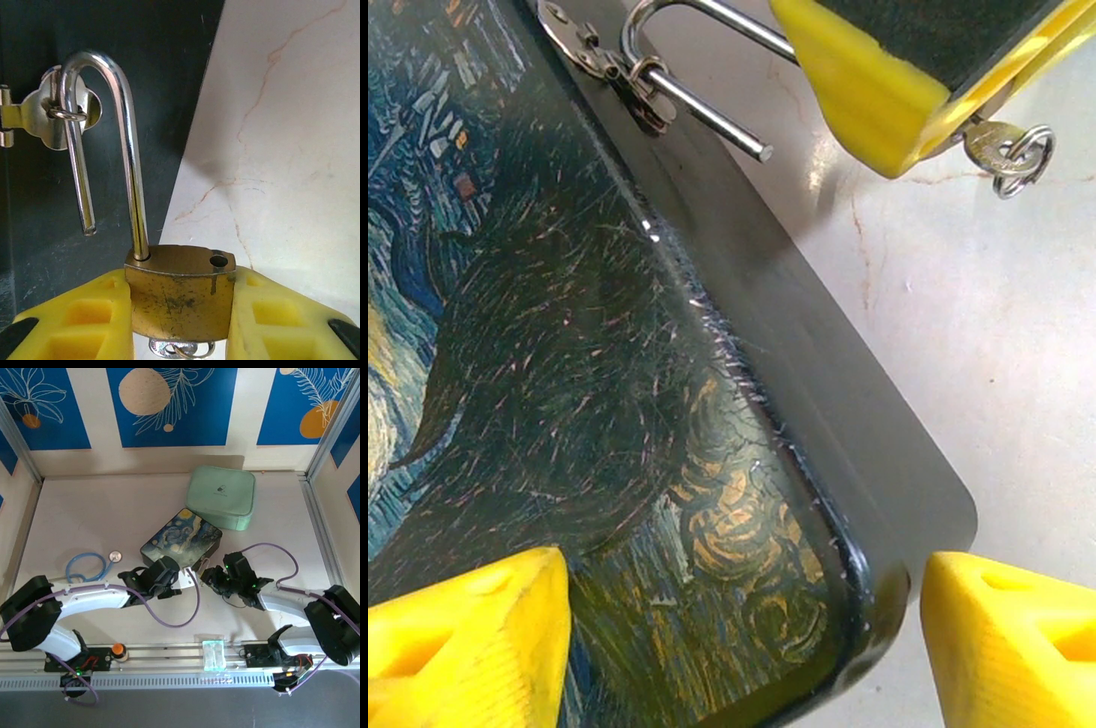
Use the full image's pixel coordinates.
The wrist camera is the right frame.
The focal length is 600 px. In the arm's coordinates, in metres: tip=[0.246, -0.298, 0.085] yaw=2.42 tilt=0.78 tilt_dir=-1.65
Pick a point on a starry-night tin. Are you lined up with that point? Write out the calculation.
Starry-night tin: at (479, 336)
Spot straight below the gripper: (748, 585)
Error right in the picture ≈ -0.043 m
Error up in the picture ≈ 0.042 m
Picture right, in the arm's axes = (cos(yaw), sin(yaw)) = (cos(2.42), sin(2.42)) = (-0.751, 0.661)
Picture up, in the arm's axes = (-sin(yaw), cos(yaw)) = (-0.661, -0.751)
Move = error right × picture right + error up × picture up = -0.043 × (-0.751, 0.661) + 0.042 × (-0.661, -0.751) = (0.005, -0.060) m
New position = tip + move = (0.246, -0.298) + (0.005, -0.060) = (0.251, -0.358) m
Distance to move = √(0.005² + (-0.060)²) = 0.060 m
Lined up (within 0.02 m)? 0.060 ≥ 0.02, so no
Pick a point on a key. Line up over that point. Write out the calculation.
Key: at (1007, 147)
Spot straight below the gripper: (748, 585)
Error right in the picture ≈ 0.040 m
Error up in the picture ≈ 0.074 m
Picture right, in the arm's axes = (cos(yaw), sin(yaw)) = (cos(2.42), sin(2.42)) = (-0.751, 0.661)
Picture up, in the arm's axes = (-sin(yaw), cos(yaw)) = (-0.661, -0.751)
Move = error right × picture right + error up × picture up = 0.040 × (-0.751, 0.661) + 0.074 × (-0.661, -0.751) = (-0.079, -0.029) m
New position = tip + move = (0.246, -0.298) + (-0.079, -0.029) = (0.167, -0.327) m
Distance to move = √((-0.079)² + (-0.029)²) = 0.084 m
Lined up before moving (within 0.02 m)? 0.084 ≥ 0.02, so no
